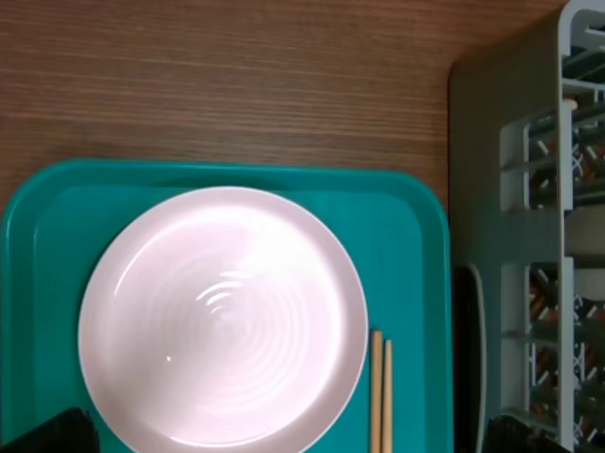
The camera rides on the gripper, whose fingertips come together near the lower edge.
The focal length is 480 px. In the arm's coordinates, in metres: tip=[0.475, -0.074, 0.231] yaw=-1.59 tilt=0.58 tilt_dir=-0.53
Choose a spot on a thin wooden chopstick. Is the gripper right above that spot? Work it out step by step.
Thin wooden chopstick: at (375, 334)
Spot straight below the gripper: (182, 328)
Error right in the picture ≈ 0.138 m
Error up in the picture ≈ -0.006 m
Picture right, in the arm's axes = (cos(yaw), sin(yaw)) = (cos(-1.59), sin(-1.59)) = (-0.019, -1.000)
Picture up, in the arm's axes = (-sin(yaw), cos(yaw)) = (1.000, -0.019)
Move = error right × picture right + error up × picture up = 0.138 × (-0.019, -1.000) + (-0.006) × (1.000, -0.019) = (-0.009, -0.138) m
New position = tip + move = (0.475, -0.074) + (-0.009, -0.138) = (0.466, -0.212) m
Distance to move = √((-0.009)² + (-0.138)²) = 0.138 m
Lined up (within 0.02 m)? 0.138 ≥ 0.02, so no
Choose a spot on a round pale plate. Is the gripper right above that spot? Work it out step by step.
Round pale plate: at (223, 323)
Spot straight below the gripper: (182, 328)
Error right in the picture ≈ 0.027 m
Error up in the picture ≈ 0.004 m
Picture right, in the arm's axes = (cos(yaw), sin(yaw)) = (cos(-1.59), sin(-1.59)) = (-0.019, -1.000)
Picture up, in the arm's axes = (-sin(yaw), cos(yaw)) = (1.000, -0.019)
Move = error right × picture right + error up × picture up = 0.027 × (-0.019, -1.000) + 0.004 × (1.000, -0.019) = (0.003, -0.027) m
New position = tip + move = (0.475, -0.074) + (0.003, -0.027) = (0.478, -0.101) m
Distance to move = √(0.003² + (-0.027)²) = 0.027 m
Lined up (within 0.02 m)? 0.027 ≥ 0.02, so no
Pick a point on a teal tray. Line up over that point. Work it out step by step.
Teal tray: at (87, 197)
Spot straight below the gripper: (182, 328)
Error right in the picture ≈ -0.061 m
Error up in the picture ≈ 0.083 m
Picture right, in the arm's axes = (cos(yaw), sin(yaw)) = (cos(-1.59), sin(-1.59)) = (-0.019, -1.000)
Picture up, in the arm's axes = (-sin(yaw), cos(yaw)) = (1.000, -0.019)
Move = error right × picture right + error up × picture up = -0.061 × (-0.019, -1.000) + 0.083 × (1.000, -0.019) = (0.084, 0.059) m
New position = tip + move = (0.475, -0.074) + (0.084, 0.059) = (0.559, -0.015) m
Distance to move = √(0.084² + 0.059²) = 0.103 m
Already lined up (within 0.02 m)? 0.103 ≥ 0.02, so no
